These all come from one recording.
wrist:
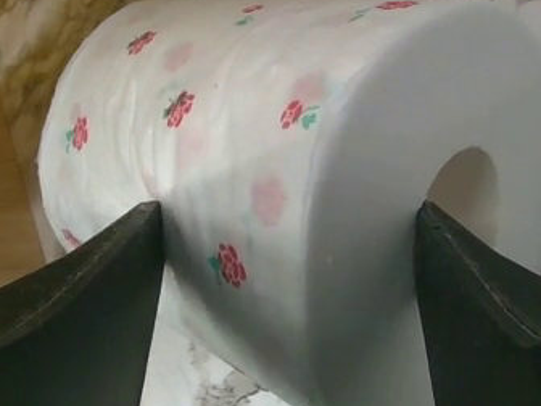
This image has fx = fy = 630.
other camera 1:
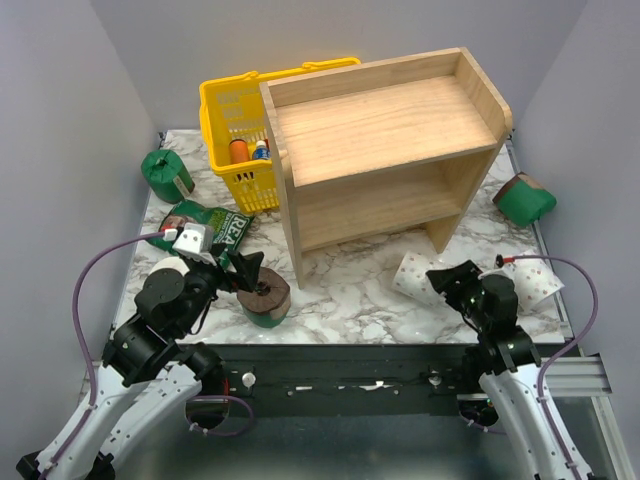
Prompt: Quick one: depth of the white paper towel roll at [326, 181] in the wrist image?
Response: 111mm

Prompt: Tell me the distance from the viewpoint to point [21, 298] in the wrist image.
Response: 94mm

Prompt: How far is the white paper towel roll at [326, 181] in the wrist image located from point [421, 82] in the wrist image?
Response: 29mm

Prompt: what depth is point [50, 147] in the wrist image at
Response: 193mm

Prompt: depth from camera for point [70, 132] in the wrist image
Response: 183mm

